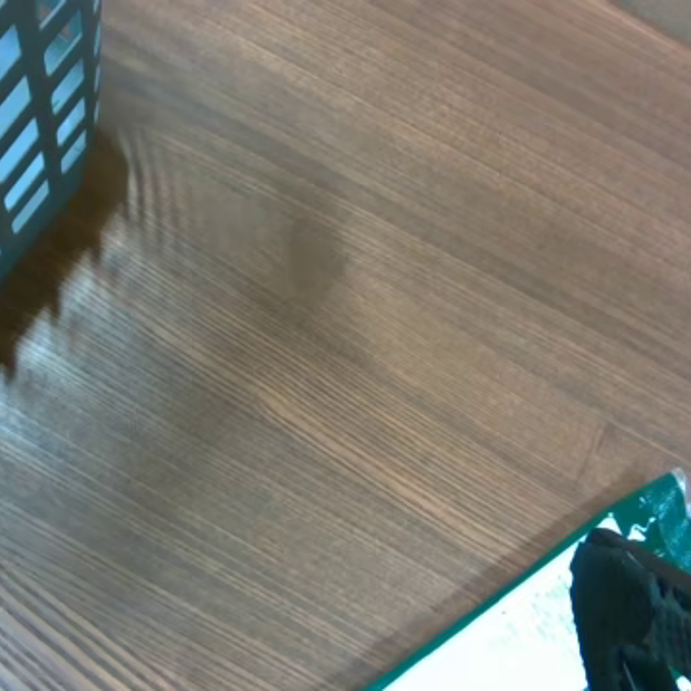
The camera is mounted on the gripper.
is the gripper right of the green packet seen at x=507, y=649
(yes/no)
no

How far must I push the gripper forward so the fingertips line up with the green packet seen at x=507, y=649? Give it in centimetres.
12.7 centimetres

